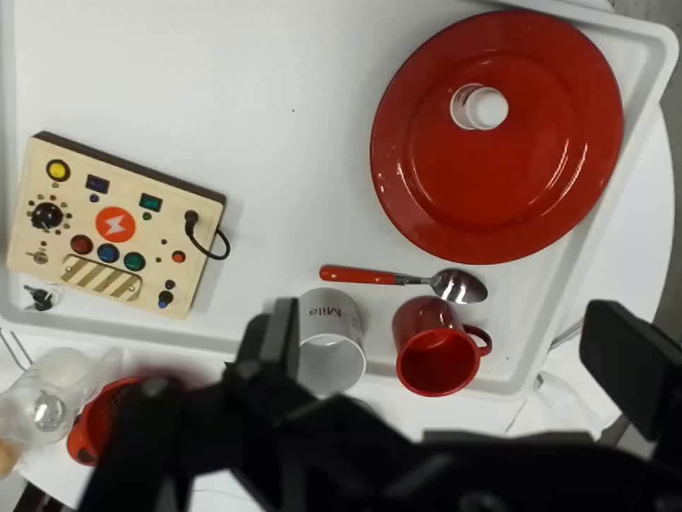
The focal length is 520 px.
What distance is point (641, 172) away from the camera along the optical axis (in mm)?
571

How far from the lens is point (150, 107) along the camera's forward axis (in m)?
0.519

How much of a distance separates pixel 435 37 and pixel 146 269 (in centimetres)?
37.8

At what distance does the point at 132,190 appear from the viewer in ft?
1.723

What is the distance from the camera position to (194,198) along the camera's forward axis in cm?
53.1

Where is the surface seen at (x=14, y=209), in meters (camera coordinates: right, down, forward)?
(-0.349, -0.050, 0.557)

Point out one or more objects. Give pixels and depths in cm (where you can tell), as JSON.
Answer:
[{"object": "white mug", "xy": [329, 334]}, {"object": "spoon", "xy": [359, 276], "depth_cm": 59.9}, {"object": "red plate", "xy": [489, 192], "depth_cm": 57.1}, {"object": "wooden button box", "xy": [113, 228], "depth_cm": 54.2}, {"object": "red cup", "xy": [428, 349], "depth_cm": 64.3}, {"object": "white tray", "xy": [283, 143], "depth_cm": 53.9}]

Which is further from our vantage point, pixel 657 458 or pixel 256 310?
pixel 256 310

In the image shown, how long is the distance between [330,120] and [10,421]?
467mm

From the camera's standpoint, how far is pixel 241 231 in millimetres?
576

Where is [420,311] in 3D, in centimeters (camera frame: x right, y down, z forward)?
(9.2, 6.3, 59.9)

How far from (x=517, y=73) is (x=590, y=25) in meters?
0.075

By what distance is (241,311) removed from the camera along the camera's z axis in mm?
618

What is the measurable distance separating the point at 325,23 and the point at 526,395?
0.507 meters

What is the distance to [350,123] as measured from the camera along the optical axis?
0.533 m

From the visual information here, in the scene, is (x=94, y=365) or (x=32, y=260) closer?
(x=32, y=260)

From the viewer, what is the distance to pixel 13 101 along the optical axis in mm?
511

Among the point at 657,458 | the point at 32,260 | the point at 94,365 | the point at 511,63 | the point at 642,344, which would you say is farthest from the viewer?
the point at 94,365
